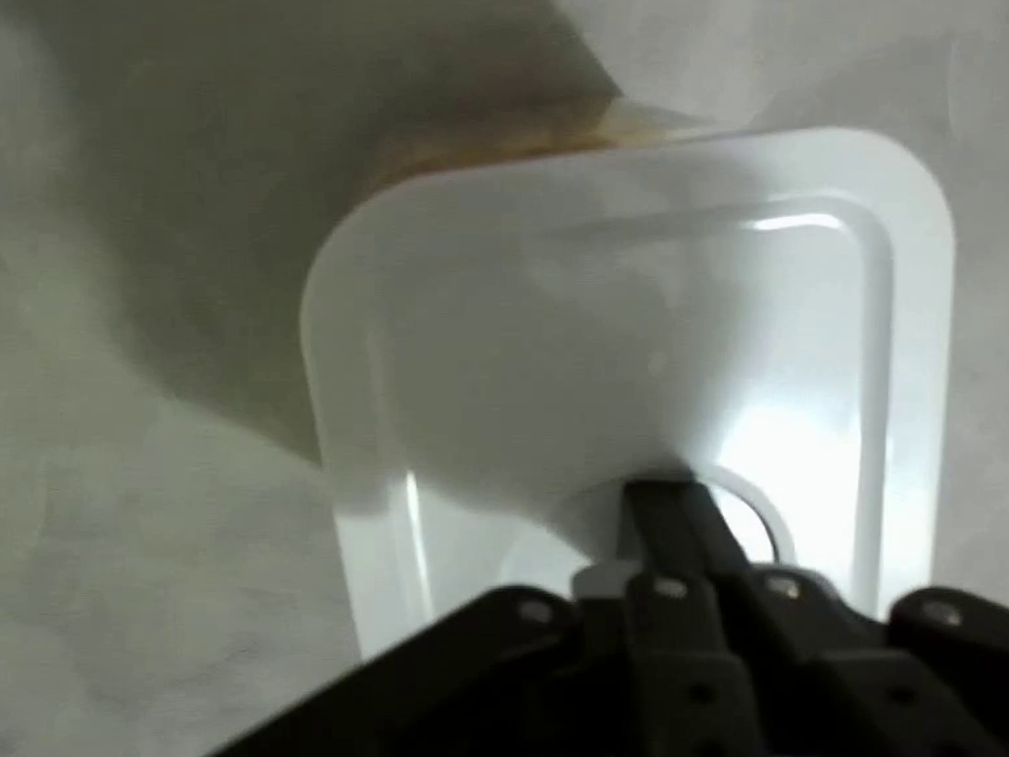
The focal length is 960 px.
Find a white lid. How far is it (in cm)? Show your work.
Position in the image: (568, 316)
Edge pixels: (313, 404), (948, 365)
Size in pixels = sqrt((948 - 313)^2 + (404 - 365)^2) = 636 px
Physical size: about 10.7 cm
Distance = focal length * physical size / size in pixels = 960 * 10.7 / 636 = 16.2 cm
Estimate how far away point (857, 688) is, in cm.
9.9
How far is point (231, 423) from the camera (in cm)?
32.6
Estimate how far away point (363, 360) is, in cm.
15.7
